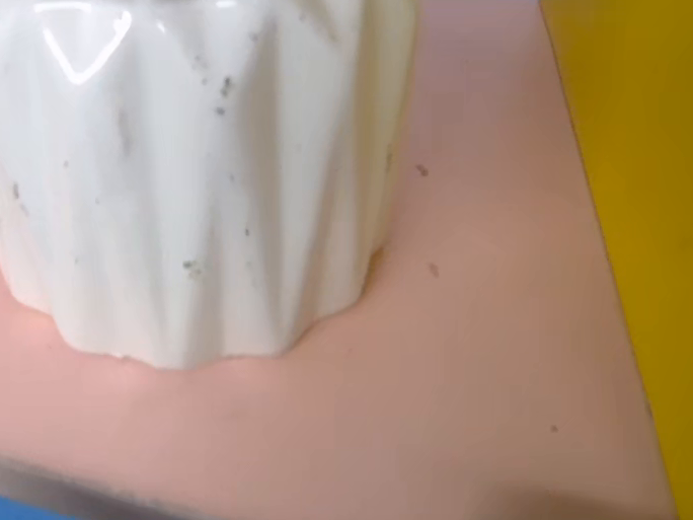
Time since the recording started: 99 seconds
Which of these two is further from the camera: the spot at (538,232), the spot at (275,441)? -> the spot at (538,232)
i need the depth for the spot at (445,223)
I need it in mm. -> 174mm
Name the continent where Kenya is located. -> Africa
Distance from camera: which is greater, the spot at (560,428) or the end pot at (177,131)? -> the spot at (560,428)
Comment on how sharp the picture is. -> The picture is somewhat soft and blurry, with little fine detail.
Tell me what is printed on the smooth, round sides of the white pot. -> Its sides are ridged, not smooth, with no visible print.
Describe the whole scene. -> A glossy white container with angular, pleated sides stands on a pale pink surface, with its top out of frame. Small dark specks dot both the container and the surface. A yellow area runs along the right side, and a bit of blue shows at the bottom left corner.
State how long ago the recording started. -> The recording started 99 seconds ago.
